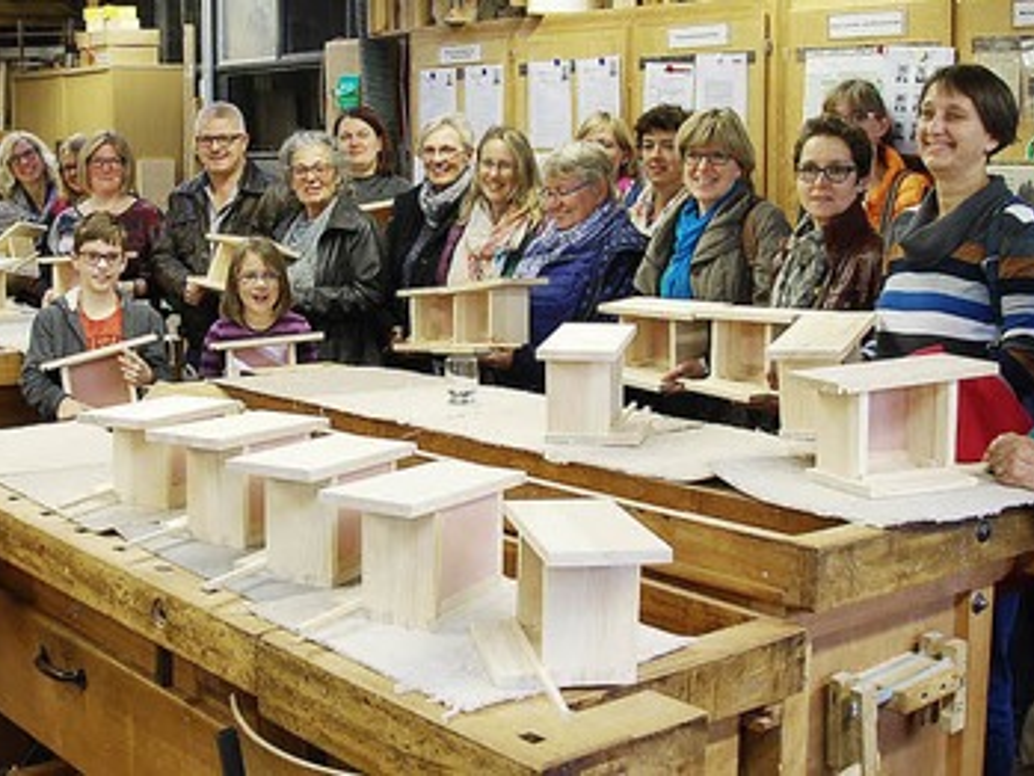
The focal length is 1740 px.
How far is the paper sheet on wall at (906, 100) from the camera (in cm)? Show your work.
Edge pixels: (917, 45), (917, 154)
True size ~ 30.5 cm
Size in pixels = 154 - 45 = 109 px
Depth = focal length * true size / size in pixels = 1740 * 30.5 / 109 = 486.9 cm
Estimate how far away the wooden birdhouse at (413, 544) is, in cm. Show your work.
Edge pixels: (331, 487), (516, 487)
True size ~ 21.3 cm
Size in pixels = 516 - 331 = 185 px
Depth = focal length * true size / size in pixels = 1740 * 21.3 / 185 = 200.3 cm
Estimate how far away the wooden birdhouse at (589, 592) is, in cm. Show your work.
Edge pixels: (588, 498), (588, 686)
True size ~ 19.7 cm
Size in pixels = 686 - 498 = 188 px
Depth = focal length * true size / size in pixels = 1740 * 19.7 / 188 = 182.3 cm
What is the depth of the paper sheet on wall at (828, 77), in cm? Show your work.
Edge pixels: (800, 80), (885, 80)
True size ~ 25.1 cm
Size in pixels = 885 - 800 = 85 px
Depth = focal length * true size / size in pixels = 1740 * 25.1 / 85 = 513.8 cm
